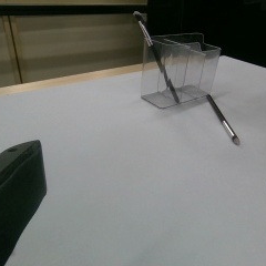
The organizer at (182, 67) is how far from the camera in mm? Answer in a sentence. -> It's roughly 364 millimetres from the lens.
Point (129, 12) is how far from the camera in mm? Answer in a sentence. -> It's roughly 1249 millimetres from the lens.
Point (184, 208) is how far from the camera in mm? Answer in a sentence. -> It's roughly 218 millimetres from the lens.
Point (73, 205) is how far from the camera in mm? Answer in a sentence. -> It's roughly 213 millimetres from the lens.
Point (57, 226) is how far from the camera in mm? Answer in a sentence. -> It's roughly 194 millimetres from the lens.
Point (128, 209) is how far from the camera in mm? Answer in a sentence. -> It's roughly 213 millimetres from the lens.
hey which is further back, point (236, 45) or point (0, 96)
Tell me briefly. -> Point (236, 45), I'd say.
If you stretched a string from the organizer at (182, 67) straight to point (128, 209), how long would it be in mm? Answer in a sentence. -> It's about 238 millimetres.
